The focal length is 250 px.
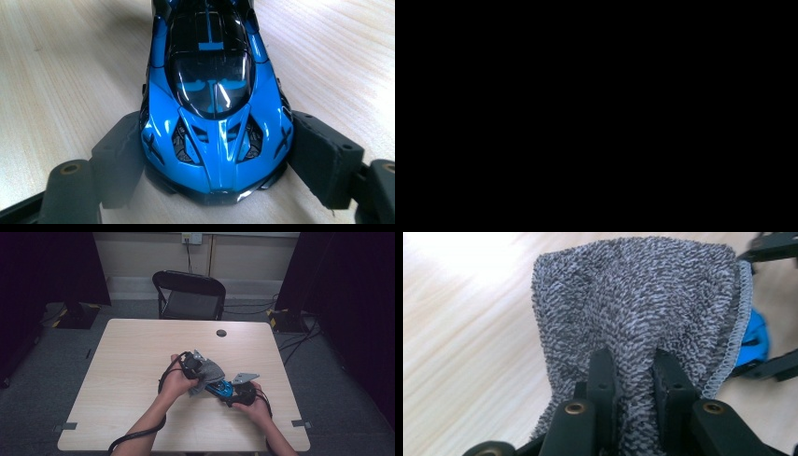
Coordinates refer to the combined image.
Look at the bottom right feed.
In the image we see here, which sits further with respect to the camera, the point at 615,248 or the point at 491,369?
the point at 491,369

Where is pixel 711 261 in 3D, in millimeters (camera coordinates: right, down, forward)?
(47, -35, 106)

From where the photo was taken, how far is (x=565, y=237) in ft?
0.787

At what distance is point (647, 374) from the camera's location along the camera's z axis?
0.083 m

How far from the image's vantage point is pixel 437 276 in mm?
225

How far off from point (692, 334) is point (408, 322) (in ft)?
0.728

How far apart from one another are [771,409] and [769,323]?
0.070 m

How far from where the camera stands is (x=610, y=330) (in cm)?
9.5

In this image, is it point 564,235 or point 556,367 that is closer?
point 556,367

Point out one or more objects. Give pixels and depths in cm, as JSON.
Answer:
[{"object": "grey terry cloth", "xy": [639, 301], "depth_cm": 9.3}]

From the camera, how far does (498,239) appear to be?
241 mm

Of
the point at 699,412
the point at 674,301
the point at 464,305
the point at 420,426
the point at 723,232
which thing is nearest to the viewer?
the point at 699,412

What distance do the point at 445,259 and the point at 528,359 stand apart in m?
0.131

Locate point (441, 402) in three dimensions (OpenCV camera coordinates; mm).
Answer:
(-113, 42, 179)

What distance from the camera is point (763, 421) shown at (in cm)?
16.8

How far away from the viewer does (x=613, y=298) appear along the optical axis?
98 mm

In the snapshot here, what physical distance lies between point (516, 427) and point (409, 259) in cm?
18.9

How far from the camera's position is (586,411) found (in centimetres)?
6.4
